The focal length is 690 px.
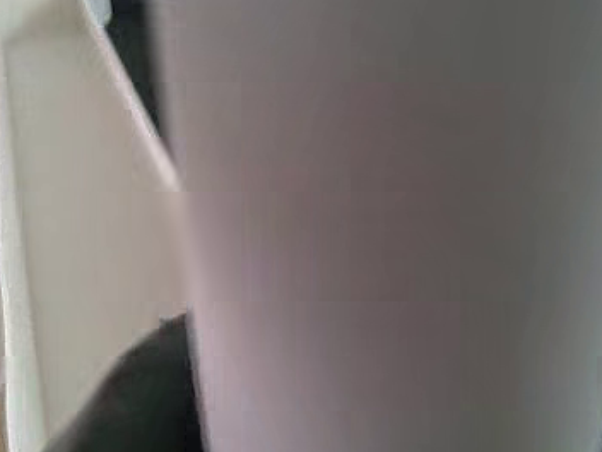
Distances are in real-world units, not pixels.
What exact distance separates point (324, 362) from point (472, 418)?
1.2 centimetres

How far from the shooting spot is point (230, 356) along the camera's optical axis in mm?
57

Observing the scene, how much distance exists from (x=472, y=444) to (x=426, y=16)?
0.104ft

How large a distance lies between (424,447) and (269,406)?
0.042 ft

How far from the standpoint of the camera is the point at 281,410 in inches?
2.15

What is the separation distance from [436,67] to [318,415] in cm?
2.7

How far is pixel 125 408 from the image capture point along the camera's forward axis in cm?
6.3

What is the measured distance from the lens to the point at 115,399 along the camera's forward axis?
64 millimetres

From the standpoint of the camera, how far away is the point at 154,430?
2.40 inches

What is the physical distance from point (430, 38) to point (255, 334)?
2.6cm

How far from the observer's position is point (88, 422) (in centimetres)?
6.2

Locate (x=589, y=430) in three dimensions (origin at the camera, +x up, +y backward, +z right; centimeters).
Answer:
(-1.7, -5.6, 2.4)

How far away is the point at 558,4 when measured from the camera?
45 mm

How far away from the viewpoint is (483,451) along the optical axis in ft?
0.170

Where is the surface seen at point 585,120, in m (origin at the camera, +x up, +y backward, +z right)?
(0.008, -0.049, 0.021)

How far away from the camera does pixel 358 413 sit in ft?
0.171

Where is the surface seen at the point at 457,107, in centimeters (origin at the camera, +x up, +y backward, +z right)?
(0.8, -4.8, 1.1)
